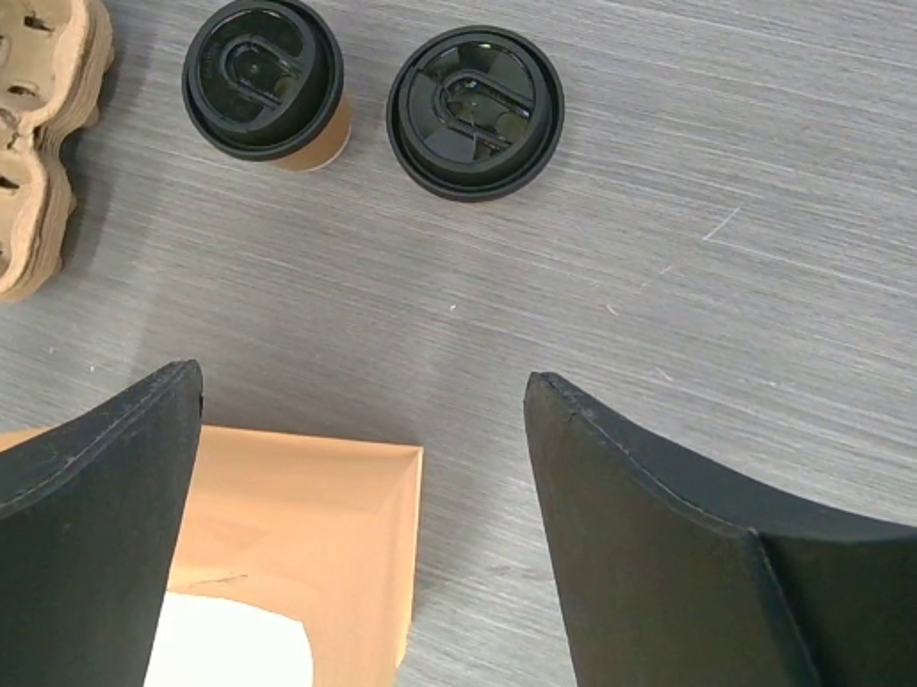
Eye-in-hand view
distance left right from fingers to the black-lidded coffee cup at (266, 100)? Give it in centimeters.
left: 5.4 centimeters
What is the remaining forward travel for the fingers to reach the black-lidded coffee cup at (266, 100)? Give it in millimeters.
228 millimeters
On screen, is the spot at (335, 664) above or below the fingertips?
below
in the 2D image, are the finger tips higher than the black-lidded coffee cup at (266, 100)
no
